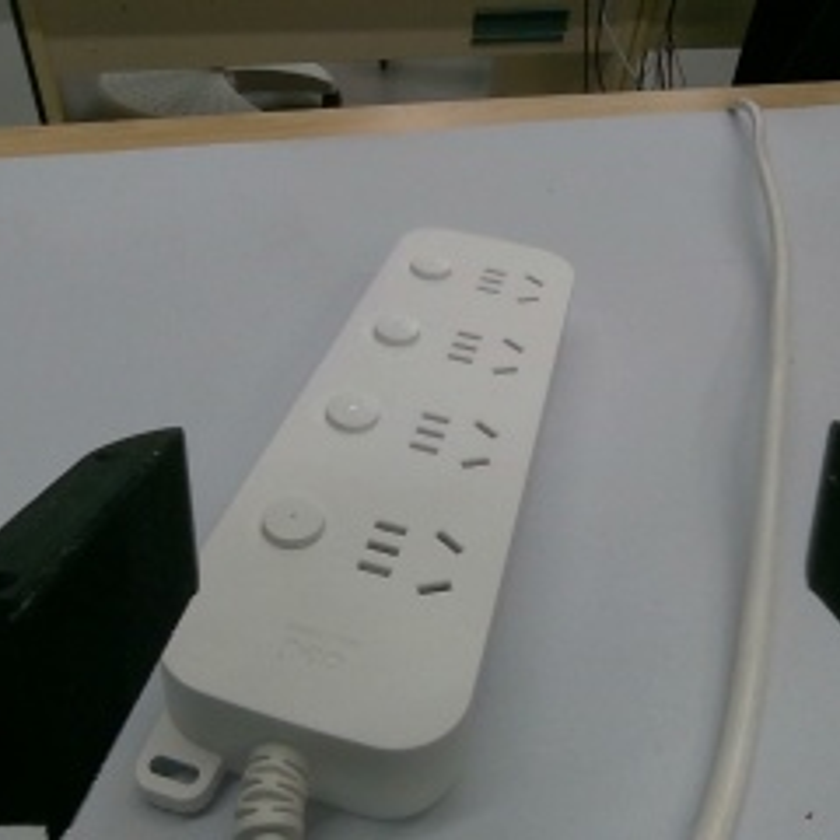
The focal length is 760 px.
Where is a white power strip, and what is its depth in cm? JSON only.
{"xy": [330, 638], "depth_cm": 15.8}
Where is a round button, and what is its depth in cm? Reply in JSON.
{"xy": [292, 523], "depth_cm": 17.6}
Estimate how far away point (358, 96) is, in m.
2.079
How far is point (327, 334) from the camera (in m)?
0.287
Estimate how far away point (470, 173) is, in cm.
40.6
